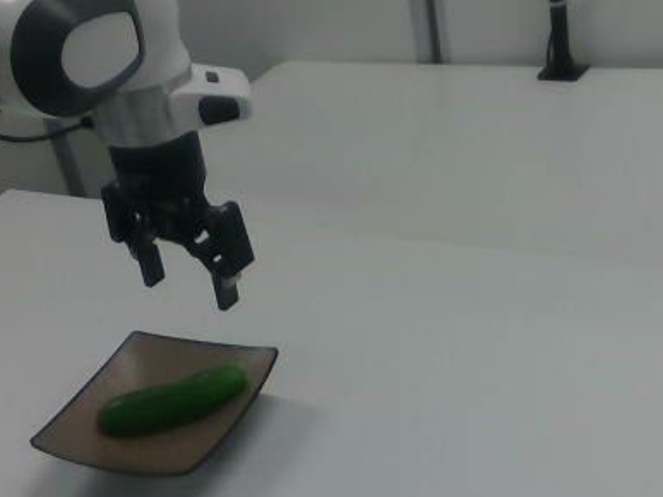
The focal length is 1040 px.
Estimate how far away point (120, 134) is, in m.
0.819
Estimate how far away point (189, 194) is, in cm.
86.4
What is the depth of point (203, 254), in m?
0.886
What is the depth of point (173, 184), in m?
0.852
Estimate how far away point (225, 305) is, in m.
0.916
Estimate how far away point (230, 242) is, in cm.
86.8
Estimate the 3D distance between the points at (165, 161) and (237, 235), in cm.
8.7
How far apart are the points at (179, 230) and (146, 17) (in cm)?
18.7
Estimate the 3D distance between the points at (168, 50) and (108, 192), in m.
0.171
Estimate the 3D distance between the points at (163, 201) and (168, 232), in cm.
3.9
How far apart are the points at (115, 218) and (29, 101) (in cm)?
23.3
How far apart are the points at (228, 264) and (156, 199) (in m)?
0.080
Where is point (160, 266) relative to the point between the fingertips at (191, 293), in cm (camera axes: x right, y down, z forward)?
-3.2, -2.5, 2.1
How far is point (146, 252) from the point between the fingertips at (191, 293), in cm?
5.6
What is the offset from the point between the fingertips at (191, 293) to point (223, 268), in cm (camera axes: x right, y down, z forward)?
3.7, -2.2, -6.0
